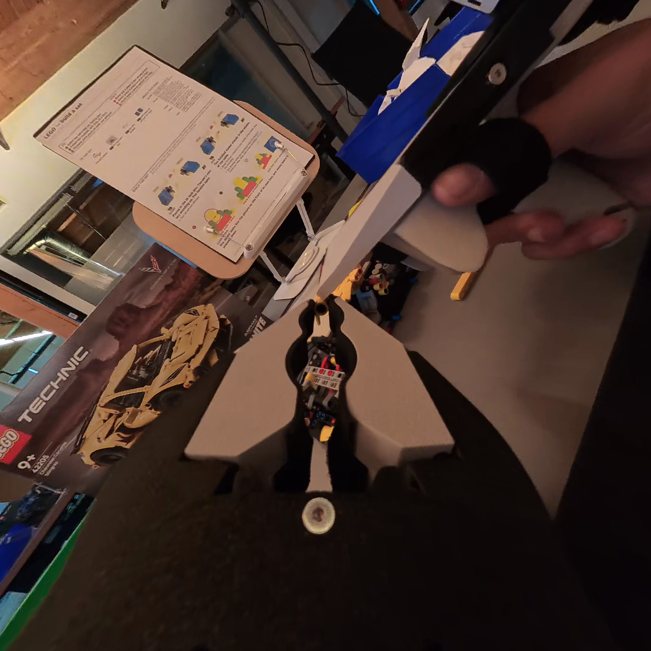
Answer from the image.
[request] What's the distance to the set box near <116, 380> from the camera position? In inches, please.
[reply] Looking through the camera, the set box near <116, 380> is about 17 inches away.
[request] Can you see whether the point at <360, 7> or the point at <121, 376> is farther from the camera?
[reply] Of the point at <360, 7> and the point at <121, 376>, the one with the larger depth is the point at <360, 7>.
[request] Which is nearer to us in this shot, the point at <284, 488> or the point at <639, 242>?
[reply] Of the point at <284, 488> and the point at <639, 242>, the shallower in depth is the point at <639, 242>.
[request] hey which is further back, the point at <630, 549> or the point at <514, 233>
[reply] Between the point at <630, 549> and the point at <514, 233>, the one lying at greater depth is the point at <514, 233>.
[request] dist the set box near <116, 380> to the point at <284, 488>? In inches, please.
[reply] Measured in 3D, the distance from the set box near <116, 380> to the point at <284, 488> is 14 inches.
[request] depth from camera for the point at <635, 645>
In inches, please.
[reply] The point at <635, 645> is at a depth of 3 inches.
